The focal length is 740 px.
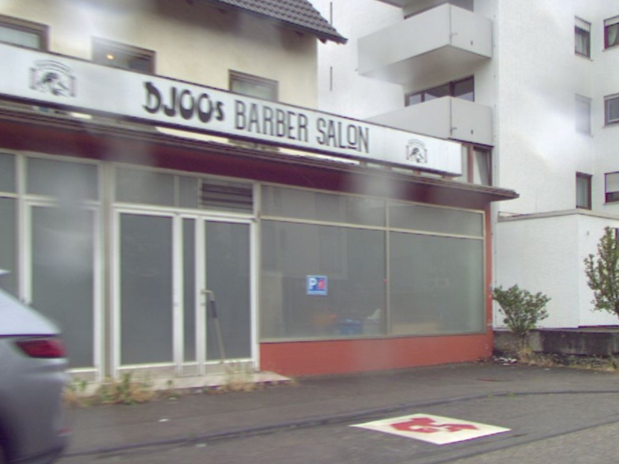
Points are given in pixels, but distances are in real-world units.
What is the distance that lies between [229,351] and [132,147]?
10.4ft

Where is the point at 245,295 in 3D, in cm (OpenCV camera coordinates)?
(-97, 91, 1108)

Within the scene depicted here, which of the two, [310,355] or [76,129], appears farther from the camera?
[310,355]

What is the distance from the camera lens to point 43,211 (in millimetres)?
9100

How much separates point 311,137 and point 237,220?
167 cm

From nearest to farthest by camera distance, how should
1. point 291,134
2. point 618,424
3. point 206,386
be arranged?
1. point 618,424
2. point 206,386
3. point 291,134

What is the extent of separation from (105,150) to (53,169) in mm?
796

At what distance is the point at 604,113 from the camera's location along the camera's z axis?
92.7ft

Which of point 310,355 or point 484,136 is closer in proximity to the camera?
point 310,355

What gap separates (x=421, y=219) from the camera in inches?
552

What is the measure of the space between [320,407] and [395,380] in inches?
105

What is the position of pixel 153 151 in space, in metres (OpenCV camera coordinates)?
(-2.17, -1.07, 10.22)

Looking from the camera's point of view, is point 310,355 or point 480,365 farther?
point 480,365

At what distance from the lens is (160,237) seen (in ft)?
33.4

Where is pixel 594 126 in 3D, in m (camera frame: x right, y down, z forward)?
(10.40, -3.67, 28.39)

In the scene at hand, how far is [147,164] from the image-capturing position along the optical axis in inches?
401

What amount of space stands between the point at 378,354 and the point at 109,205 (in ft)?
18.4

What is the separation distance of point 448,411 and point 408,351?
4.67m

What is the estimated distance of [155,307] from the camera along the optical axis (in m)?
10.1

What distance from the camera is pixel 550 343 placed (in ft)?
47.4

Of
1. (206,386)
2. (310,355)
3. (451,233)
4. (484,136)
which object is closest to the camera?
(206,386)

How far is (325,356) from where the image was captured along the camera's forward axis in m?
12.1

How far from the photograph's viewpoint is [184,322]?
10.4m
